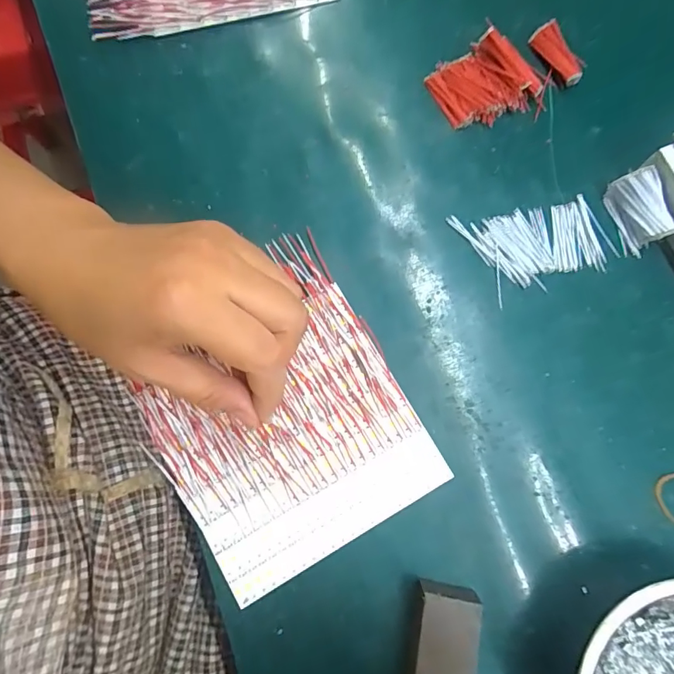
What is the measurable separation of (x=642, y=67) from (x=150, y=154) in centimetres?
35.5

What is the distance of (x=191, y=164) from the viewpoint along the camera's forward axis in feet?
1.03

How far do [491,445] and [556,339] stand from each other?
0.260 ft

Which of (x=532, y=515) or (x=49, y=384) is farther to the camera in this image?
(x=49, y=384)

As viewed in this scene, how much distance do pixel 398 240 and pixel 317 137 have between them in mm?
93

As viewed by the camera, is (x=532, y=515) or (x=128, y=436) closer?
(x=532, y=515)

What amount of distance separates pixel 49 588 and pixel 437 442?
0.688 ft

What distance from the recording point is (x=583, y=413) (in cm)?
28.0

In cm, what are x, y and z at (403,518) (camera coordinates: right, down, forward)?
(3.9, 10.6, 26.8)

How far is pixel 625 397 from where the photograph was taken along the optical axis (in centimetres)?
28.1

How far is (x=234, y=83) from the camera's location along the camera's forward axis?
32.4cm

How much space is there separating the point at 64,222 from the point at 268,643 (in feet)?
0.80

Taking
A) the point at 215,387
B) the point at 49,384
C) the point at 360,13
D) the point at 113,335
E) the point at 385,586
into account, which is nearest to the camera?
the point at 113,335

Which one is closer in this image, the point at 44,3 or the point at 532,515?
the point at 532,515

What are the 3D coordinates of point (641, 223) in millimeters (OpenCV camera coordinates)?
(191, -71, 287)

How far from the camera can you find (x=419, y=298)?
29.5 cm

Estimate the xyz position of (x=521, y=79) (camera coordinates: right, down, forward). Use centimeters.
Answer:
(12.5, -17.4, 30.9)

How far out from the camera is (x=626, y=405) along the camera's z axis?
0.28m

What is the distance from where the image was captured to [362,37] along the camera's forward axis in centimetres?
33.1

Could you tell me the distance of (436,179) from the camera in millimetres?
311

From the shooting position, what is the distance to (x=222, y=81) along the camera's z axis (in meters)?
0.33

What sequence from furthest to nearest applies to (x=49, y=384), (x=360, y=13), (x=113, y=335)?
(x=360, y=13), (x=49, y=384), (x=113, y=335)

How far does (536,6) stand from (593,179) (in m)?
0.14
